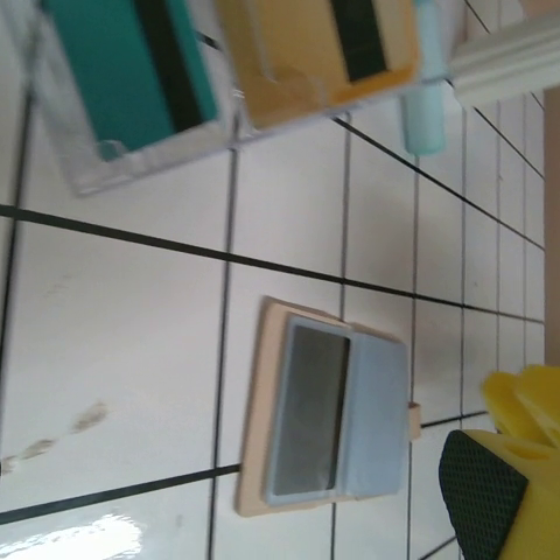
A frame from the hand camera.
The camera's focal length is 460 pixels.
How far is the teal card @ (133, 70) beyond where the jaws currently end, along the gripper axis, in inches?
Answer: 3.8
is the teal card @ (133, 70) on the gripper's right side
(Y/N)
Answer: N
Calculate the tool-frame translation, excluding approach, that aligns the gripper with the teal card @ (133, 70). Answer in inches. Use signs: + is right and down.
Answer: -1.1, -2.7
